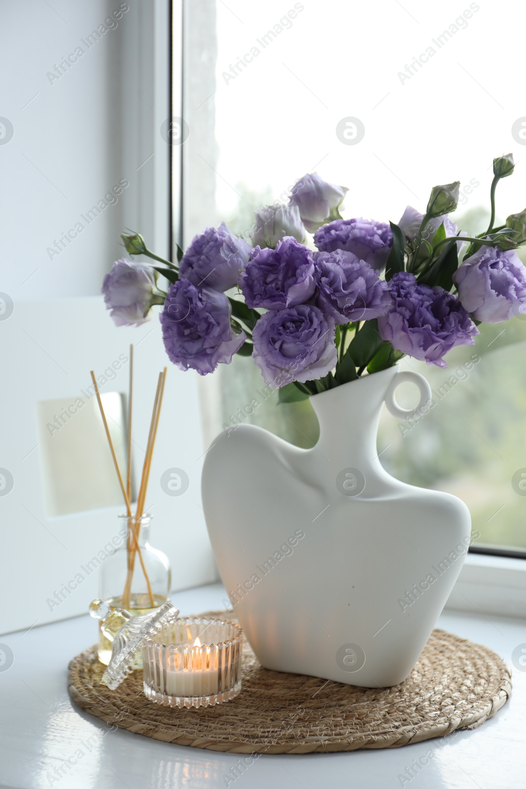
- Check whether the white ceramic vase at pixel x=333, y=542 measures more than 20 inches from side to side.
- no
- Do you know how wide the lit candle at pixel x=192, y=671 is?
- 2.1 inches
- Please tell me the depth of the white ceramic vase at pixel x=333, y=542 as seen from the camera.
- 37.7 inches
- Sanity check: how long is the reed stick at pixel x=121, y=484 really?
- 8.8 inches
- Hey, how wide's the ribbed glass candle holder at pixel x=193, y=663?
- 3.4 inches
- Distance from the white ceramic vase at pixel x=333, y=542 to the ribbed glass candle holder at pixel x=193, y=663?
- 6.0 inches
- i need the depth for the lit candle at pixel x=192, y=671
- 36.6 inches
